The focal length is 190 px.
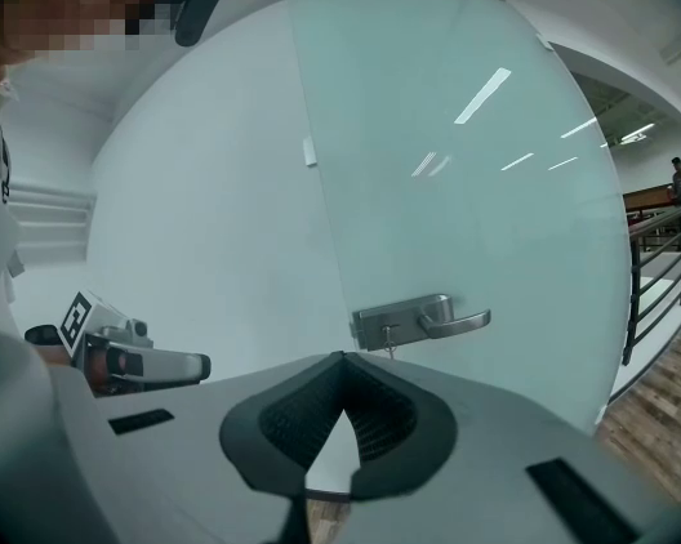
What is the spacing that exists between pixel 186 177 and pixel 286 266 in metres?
0.43

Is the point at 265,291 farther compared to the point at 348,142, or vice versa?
the point at 265,291

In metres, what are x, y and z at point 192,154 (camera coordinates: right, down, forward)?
(-0.460, -0.354, 0.452)

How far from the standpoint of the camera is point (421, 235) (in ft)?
1.07

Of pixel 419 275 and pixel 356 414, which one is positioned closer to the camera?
pixel 356 414

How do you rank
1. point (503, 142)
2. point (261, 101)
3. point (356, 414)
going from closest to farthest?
1. point (356, 414)
2. point (503, 142)
3. point (261, 101)

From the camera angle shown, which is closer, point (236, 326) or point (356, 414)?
point (356, 414)

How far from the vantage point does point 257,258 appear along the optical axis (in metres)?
0.46

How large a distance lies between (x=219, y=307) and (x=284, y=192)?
0.35 meters

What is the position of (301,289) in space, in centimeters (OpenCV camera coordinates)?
(-9.3, 4.2, 45.8)

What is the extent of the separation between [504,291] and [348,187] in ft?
1.23

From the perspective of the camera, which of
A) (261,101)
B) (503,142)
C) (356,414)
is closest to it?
(356,414)

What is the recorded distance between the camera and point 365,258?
337 millimetres

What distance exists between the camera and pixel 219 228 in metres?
0.46

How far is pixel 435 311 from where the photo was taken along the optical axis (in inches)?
12.47

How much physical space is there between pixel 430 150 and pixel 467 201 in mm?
123

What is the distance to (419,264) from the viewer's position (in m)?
0.33

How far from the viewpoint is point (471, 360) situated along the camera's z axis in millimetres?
353

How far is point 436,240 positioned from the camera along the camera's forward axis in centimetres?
32.5

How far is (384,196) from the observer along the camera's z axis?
326 mm

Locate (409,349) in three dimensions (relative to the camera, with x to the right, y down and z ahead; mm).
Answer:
(132, 152, 356)

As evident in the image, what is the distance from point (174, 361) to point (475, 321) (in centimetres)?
38.2

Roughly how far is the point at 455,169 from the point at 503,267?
0.22m
